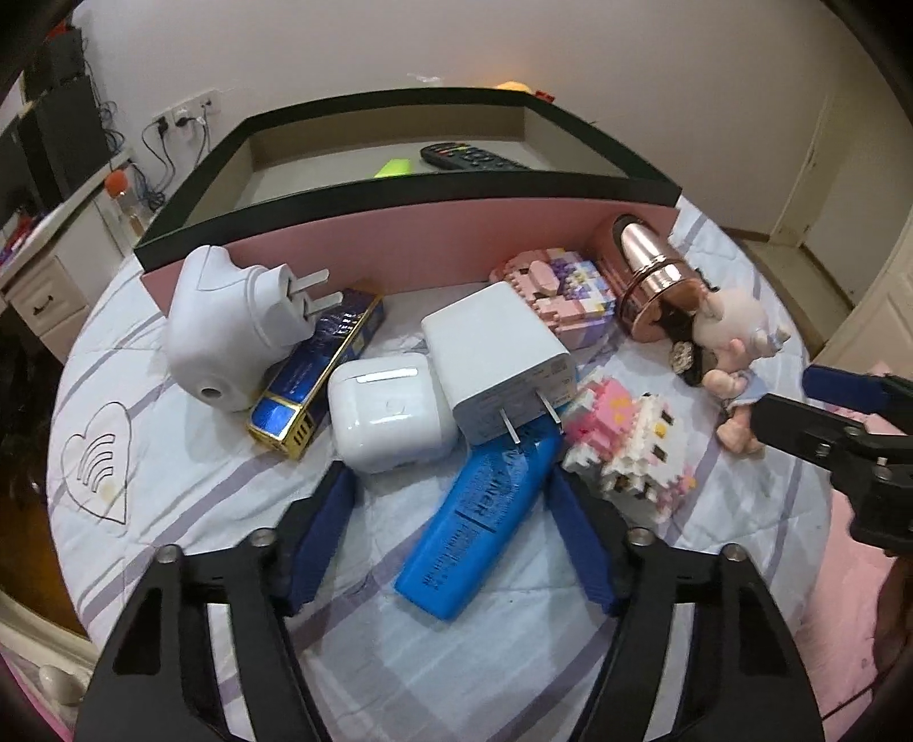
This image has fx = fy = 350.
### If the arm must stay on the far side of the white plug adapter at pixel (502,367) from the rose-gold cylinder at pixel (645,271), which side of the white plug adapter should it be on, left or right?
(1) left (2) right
1

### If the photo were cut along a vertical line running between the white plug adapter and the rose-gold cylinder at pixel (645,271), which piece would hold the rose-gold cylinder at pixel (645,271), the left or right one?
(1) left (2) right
2

